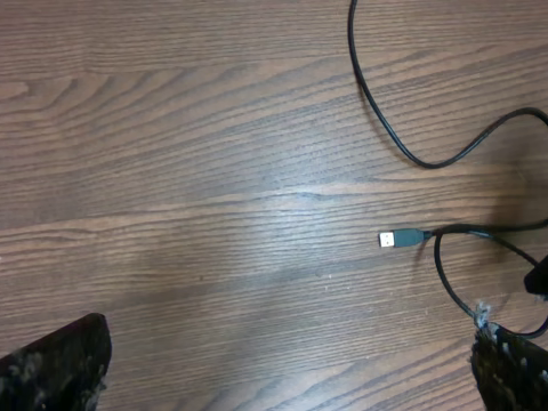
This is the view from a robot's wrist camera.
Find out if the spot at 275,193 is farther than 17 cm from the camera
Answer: Yes.
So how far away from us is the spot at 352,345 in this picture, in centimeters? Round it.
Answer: 33 cm.
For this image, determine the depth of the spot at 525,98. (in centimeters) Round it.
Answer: 36 cm.
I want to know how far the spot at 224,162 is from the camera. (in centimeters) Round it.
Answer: 33 cm.
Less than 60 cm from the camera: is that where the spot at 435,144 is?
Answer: Yes.
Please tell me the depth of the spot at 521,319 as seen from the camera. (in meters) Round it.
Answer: 0.34 m.
